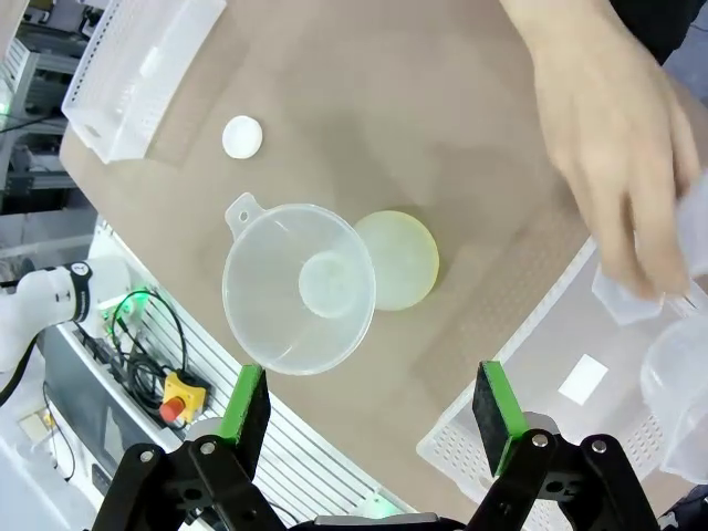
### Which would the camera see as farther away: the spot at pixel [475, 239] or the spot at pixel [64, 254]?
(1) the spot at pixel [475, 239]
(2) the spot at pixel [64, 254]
2

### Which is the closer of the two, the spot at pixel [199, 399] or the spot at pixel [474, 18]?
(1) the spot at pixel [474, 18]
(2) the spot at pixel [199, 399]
1

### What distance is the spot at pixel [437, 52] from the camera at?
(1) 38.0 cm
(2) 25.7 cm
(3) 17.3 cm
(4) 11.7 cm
1

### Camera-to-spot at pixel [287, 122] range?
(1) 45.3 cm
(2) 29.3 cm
1

